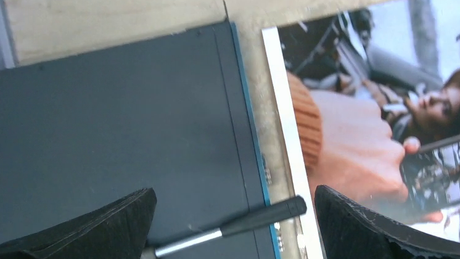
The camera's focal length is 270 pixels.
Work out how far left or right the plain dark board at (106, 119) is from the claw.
Left: 5 in.
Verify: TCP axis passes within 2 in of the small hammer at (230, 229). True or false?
False.
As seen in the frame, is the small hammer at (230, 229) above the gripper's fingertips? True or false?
False.
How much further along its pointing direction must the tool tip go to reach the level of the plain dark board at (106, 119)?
4 in.
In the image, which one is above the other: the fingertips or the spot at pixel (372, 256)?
The fingertips.
